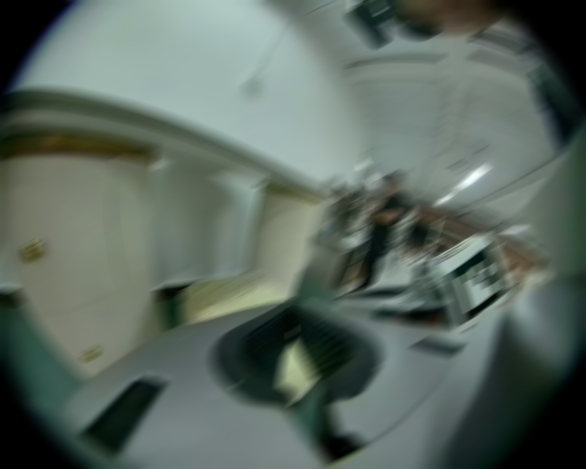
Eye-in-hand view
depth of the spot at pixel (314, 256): 158.5 cm
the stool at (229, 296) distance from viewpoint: 31.5 cm
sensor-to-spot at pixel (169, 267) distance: 61.8 cm
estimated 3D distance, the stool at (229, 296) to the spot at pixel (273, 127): 98.5 cm
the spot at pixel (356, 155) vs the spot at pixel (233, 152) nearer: the spot at pixel (233, 152)
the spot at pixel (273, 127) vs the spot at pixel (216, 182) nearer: the spot at pixel (216, 182)
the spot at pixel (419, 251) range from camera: 460.4 cm
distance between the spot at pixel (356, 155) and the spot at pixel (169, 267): 244.2 cm
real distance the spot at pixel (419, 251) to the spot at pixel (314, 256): 594.5 cm
